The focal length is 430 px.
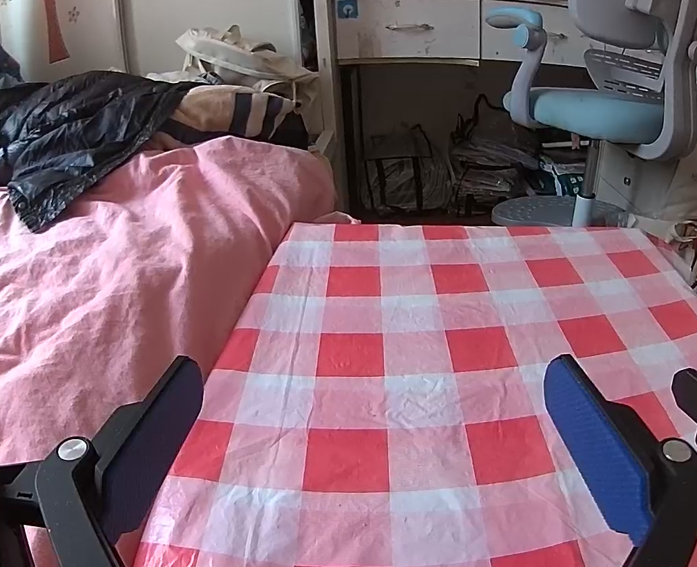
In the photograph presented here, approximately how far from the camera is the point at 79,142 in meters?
0.629

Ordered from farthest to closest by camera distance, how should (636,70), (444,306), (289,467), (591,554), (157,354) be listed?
1. (636,70)
2. (444,306)
3. (157,354)
4. (289,467)
5. (591,554)

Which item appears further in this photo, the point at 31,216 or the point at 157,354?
the point at 31,216

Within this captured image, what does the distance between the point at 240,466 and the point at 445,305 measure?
0.795 ft

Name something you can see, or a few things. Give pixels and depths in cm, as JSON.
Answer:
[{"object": "grey-and-blue swivel chair", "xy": [617, 110], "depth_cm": 63.1}, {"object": "white desk", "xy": [407, 27], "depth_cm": 99.9}, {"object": "black jacket", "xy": [55, 131], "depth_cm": 63.3}, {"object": "pink quilt", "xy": [29, 289], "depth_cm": 35.6}, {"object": "red-and-white checked plastic cloth", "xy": [414, 393], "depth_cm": 32.1}]

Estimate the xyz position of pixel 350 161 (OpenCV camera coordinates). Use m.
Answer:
(0.005, -0.401, 1.368)

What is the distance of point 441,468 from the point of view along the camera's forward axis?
0.261 m

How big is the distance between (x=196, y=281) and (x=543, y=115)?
2.409 ft

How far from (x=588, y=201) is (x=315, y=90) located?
754mm

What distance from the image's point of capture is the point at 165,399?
0.316 ft

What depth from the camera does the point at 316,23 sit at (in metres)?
0.951

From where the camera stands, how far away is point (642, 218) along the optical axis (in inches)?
34.92

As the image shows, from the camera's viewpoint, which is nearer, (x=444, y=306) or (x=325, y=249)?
(x=444, y=306)

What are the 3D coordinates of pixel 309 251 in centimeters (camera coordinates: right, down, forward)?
(-4.6, -3.8, 50.3)

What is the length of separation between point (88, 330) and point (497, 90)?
1.658m

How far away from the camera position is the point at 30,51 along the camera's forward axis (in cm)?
100.6

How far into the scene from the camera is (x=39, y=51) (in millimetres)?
1009

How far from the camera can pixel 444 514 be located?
0.232 meters
